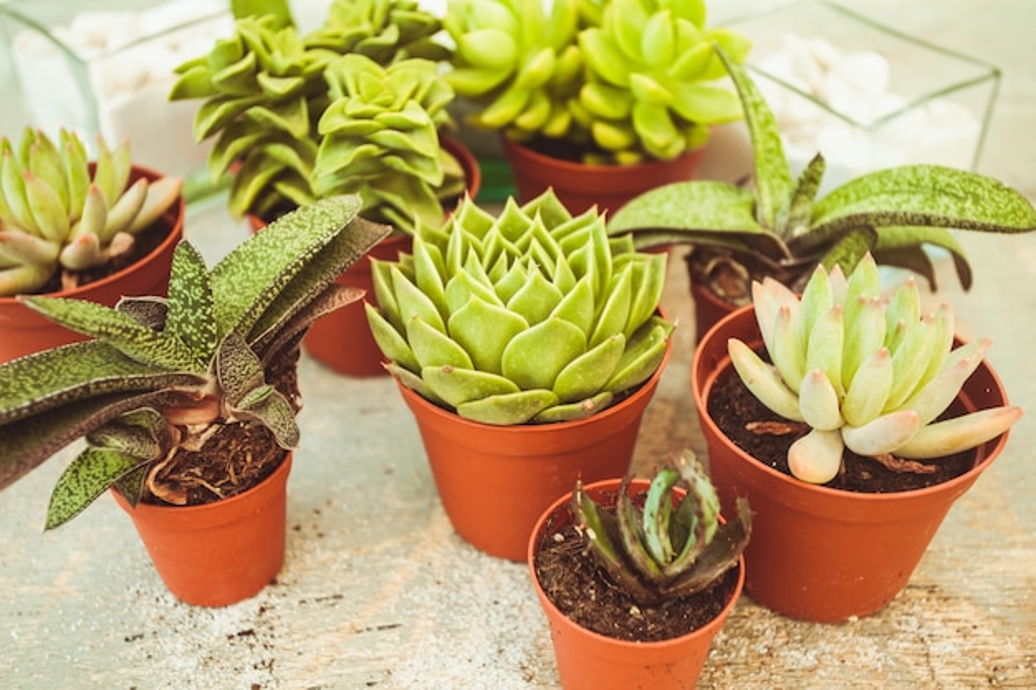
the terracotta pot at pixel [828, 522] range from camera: 445 millimetres
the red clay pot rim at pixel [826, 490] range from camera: 436 millimetres
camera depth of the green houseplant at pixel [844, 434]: 441 millimetres
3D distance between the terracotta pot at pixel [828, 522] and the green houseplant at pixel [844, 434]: 26 millimetres
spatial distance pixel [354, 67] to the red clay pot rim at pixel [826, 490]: 209 millimetres
